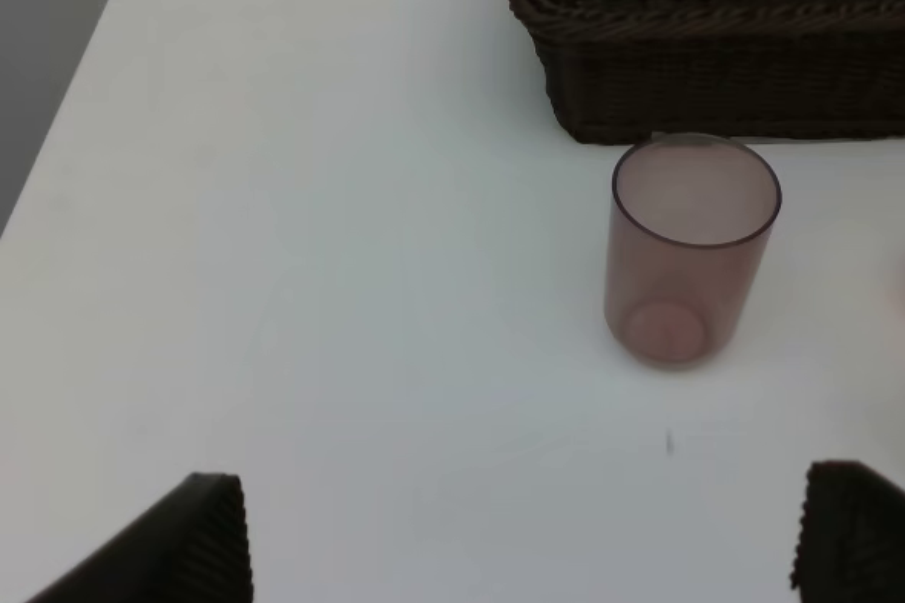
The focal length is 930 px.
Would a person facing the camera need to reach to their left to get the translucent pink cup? yes
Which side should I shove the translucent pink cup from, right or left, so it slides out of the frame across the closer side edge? left
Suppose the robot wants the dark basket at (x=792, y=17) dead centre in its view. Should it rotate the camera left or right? right
